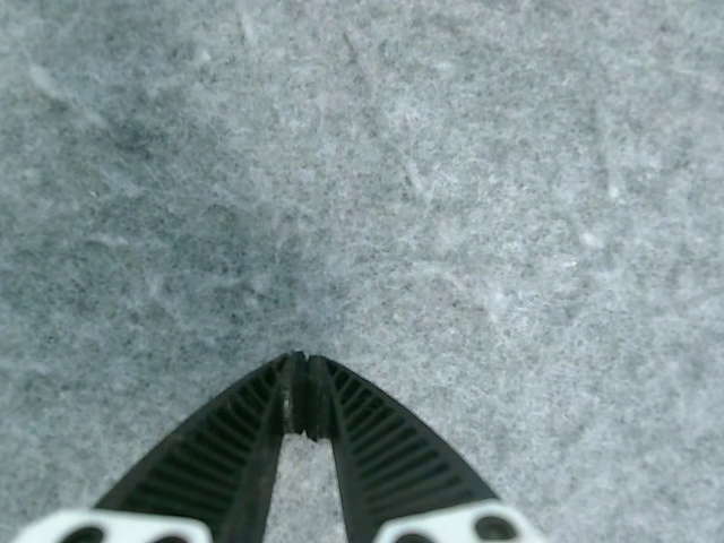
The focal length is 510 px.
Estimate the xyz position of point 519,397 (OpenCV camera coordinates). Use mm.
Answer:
(44, 35, 137)

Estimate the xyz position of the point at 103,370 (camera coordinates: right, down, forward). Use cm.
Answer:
(-6.4, 2.7, 13.1)

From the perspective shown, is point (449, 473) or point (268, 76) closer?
point (449, 473)

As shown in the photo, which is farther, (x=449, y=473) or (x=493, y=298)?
(x=493, y=298)

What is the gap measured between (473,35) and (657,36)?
0.170ft

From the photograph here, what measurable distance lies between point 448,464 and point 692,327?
0.093 m

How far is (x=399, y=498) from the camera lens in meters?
0.083

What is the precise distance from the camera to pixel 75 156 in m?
0.133

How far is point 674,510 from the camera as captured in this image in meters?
0.138

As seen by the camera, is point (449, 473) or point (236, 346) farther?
point (236, 346)

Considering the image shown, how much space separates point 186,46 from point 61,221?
5.6 centimetres

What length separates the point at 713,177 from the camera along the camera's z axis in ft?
0.465

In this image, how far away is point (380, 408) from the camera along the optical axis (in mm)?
104

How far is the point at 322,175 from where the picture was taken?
13.6 cm

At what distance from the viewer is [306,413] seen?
0.388 feet

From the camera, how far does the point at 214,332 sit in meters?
0.133

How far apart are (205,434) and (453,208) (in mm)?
83

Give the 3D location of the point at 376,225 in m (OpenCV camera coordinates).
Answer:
(0.006, -0.011, 0.137)

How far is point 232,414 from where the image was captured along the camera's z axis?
101 millimetres

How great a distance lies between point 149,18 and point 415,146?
0.078 meters

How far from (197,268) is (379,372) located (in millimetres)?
55
